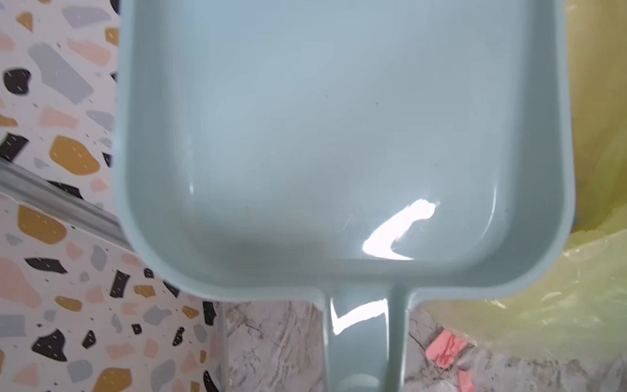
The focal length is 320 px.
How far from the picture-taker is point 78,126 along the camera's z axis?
0.54m

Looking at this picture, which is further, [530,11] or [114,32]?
[114,32]

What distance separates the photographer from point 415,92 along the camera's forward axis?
110 millimetres

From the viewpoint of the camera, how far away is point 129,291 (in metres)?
0.61

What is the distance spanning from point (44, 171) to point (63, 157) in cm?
3.9

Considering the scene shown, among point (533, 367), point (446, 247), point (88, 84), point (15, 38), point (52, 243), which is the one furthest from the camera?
point (52, 243)

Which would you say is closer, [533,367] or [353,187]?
[353,187]

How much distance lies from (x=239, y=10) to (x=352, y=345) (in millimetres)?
100

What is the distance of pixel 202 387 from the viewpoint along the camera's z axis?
0.61 metres

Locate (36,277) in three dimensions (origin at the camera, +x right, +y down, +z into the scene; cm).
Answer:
(-39.5, 11.4, 51.4)

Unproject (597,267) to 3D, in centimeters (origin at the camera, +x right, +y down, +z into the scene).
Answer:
(15.4, 3.5, 15.1)

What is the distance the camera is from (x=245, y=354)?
586mm

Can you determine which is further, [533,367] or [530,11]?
[533,367]

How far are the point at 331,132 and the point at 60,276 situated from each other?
0.60 metres

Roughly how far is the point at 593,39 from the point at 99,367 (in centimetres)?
70.5

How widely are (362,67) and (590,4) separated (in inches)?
10.30

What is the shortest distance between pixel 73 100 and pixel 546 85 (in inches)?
23.15

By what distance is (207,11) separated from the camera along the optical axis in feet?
0.37

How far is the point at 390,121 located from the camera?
0.11 metres

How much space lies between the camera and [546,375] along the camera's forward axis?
0.31 meters

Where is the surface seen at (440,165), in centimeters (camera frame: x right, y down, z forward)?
(4.4, -0.9, 10.7)

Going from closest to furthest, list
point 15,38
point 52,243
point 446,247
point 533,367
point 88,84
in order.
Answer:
point 446,247
point 533,367
point 15,38
point 88,84
point 52,243

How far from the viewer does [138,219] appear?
8.3 cm
